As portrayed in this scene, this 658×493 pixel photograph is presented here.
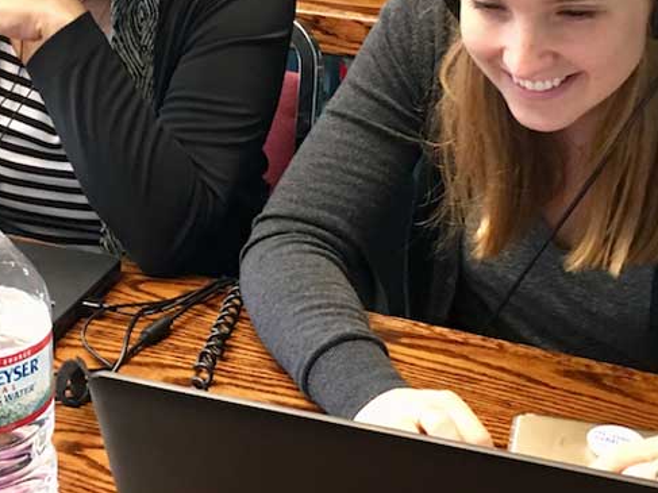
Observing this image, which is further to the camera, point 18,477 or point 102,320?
point 102,320

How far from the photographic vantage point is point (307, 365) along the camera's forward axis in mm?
1004

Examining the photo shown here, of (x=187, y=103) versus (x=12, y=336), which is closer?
(x=12, y=336)

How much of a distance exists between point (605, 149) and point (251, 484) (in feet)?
1.95

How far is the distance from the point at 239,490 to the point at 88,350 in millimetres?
429

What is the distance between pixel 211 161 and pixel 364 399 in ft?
1.43

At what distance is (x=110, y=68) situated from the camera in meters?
1.25

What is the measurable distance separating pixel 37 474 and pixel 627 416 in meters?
0.43

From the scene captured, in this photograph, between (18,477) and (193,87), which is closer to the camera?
(18,477)

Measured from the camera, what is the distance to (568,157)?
3.92 ft

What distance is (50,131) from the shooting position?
4.57ft

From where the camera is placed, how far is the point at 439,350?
107cm

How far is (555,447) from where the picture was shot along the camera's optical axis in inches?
35.9

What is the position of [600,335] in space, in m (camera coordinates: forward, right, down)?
(1.21, 0.24, 0.08)

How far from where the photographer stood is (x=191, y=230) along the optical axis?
1257 millimetres

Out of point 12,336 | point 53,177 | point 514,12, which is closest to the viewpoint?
point 12,336

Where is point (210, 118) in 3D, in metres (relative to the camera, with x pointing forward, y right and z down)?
(1.33, -0.12, -0.13)

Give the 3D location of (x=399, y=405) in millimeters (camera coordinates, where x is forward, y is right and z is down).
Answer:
(905, 47, 107)

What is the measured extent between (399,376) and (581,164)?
31cm

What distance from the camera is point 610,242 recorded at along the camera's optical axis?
115 centimetres

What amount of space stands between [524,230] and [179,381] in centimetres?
37

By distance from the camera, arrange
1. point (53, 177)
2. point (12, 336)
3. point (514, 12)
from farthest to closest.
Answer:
point (53, 177)
point (514, 12)
point (12, 336)

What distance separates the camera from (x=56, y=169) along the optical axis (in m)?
1.40
